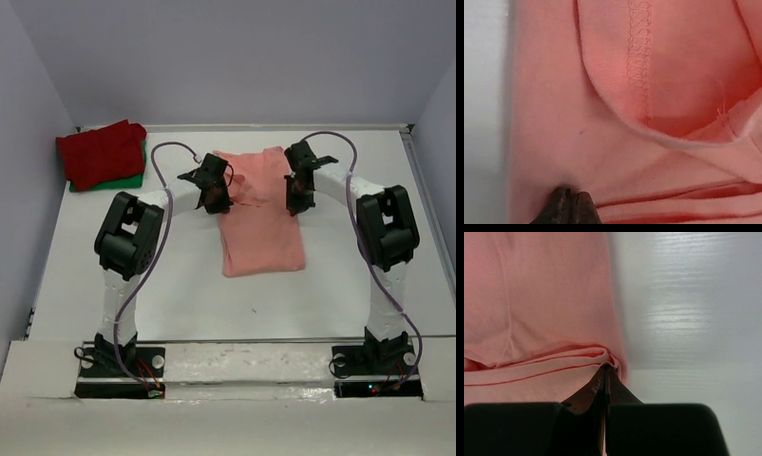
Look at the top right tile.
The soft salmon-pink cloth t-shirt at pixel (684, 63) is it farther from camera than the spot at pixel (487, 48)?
Yes
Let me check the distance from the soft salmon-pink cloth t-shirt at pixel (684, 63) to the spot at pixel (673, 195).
Around 5.6 cm
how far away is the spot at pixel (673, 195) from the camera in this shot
Around 16.7 cm
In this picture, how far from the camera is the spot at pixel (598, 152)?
Around 14.7 cm
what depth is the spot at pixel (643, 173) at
Around 15.7 cm
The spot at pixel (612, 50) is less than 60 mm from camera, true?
No
